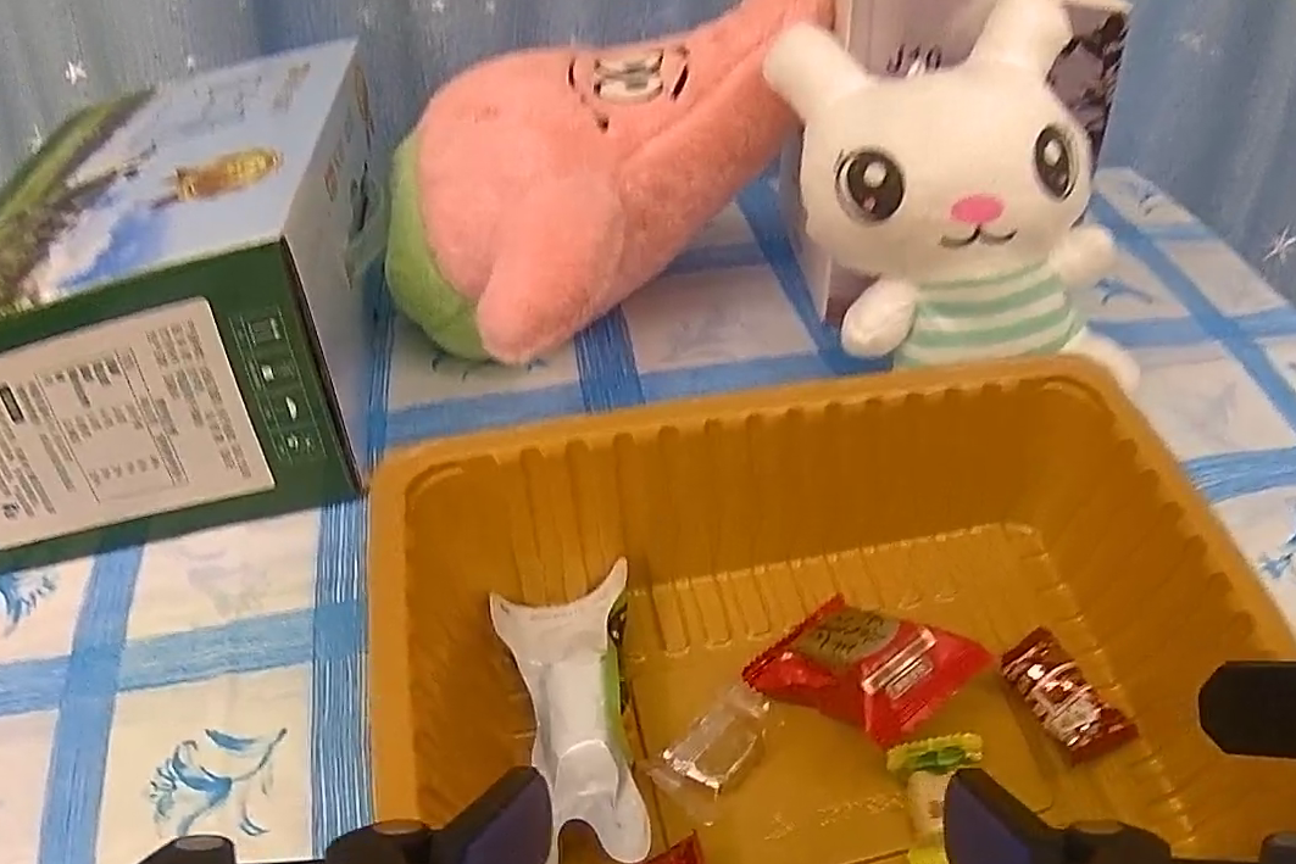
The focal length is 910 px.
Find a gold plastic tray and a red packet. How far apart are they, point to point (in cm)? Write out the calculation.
Gold plastic tray: at (810, 452), depth: about 31.9 cm
Red packet: at (871, 665), depth: about 27.4 cm
Difference across the image: about 7.2 cm
Depth difference = 31.9 - 27.4 = 4.5 cm
Total distance = sqrt(difference across the image^2 + depth difference^2) = sqrt(7.2^2 + 4.5^2) = 8.5 cm
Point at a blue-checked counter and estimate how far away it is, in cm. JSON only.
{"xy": [103, 672], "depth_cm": 29.5}
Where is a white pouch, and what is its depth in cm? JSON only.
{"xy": [578, 720], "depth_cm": 26.9}
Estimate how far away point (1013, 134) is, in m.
0.31
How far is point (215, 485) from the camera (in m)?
0.33
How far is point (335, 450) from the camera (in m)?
0.34
